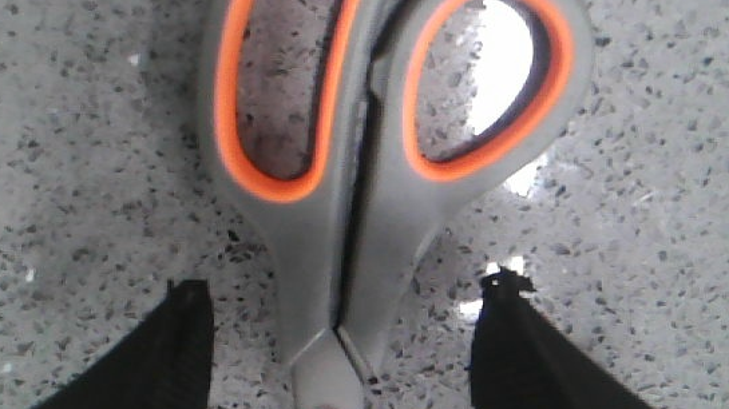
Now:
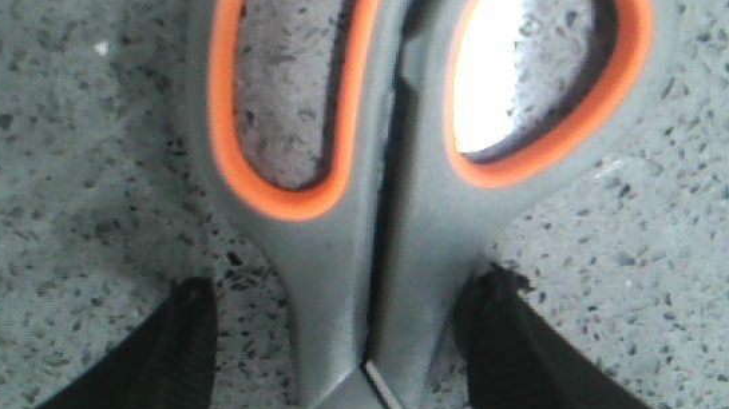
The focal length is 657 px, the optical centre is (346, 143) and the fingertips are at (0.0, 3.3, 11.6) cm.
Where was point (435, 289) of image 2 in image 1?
[395, 264]
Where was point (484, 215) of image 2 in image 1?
[438, 205]
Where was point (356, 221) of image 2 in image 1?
[330, 205]
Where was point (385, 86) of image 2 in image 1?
[356, 95]
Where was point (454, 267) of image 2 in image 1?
[412, 248]
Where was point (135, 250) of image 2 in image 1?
[153, 225]
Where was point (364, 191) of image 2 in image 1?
[337, 180]
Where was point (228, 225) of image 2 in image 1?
[228, 207]
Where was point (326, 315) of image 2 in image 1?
[305, 283]
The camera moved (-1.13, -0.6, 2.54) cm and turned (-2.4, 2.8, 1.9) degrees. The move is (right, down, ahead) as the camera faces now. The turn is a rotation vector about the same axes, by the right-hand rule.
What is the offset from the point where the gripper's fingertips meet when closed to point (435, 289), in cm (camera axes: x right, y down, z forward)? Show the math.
Same point in image 1: (395, 264)
Lens distortion: small
With the camera's turn undone = (395, 264) rotated by (2.4, -2.8, -1.9) degrees = (366, 234)
Shift in x = 366 - 435 = -69 px
Pixels from centre = 366 - 346 = 20 px
Depth = (focal length × move right - pixels from centre × move ahead) / shift = (657 × (-1.13) - 20 × 2.54) / (-69) = (-742.41 - 50.8) / (-69) = -793.21 / (-69) = 11.5 cm
Right of the camera = (x - centre x) × depth / focal length = (435 - 346) × 11.5 / 657 = 1.6 cm
Down from the camera = (y - centre y) × depth / focal length = (289 - 143) × 11.5 / 657 = 2.6 cm
From the fingertips = (right, down, depth) - fingertips = (1.6, 2.6, 11.5) - (0.0, 3.3, 11.6) = (1.6, -0.7, -0.1) cm
If I closed now, would that point be between the fingertips? yes
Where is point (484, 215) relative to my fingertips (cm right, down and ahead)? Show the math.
Same point in image 1: (438, 205)
Lens distortion: small
With the camera's turn undone = (438, 205) rotated by (2.4, -2.8, -1.9) degrees = (407, 175)
Shift in x = 407 - 484 = -77 px
Pixels from centre = 407 - 346 = 61 px
Depth = (focal length × move right - pixels from centre × move ahead) / shift = (657 × (-1.13) - 61 × 2.54) / (-77) = (-742.41 - 154.94) / (-77) = -897.35 / (-77) = 11.7 cm
Right of the camera = (x - centre x) × depth / focal length = (484 - 346) × 11.7 / 657 = 2.5 cm
Down from the camera = (y - centre y) × depth / focal length = (215 - 143) × 11.7 / 657 = 1.3 cm
From the fingertips = (right, down, depth) - fingertips = (2.5, 1.3, 11.7) - (0.0, 3.3, 11.6) = (2.5, -2.0, 0.1) cm
If I closed now, would that point be between the fingertips? no
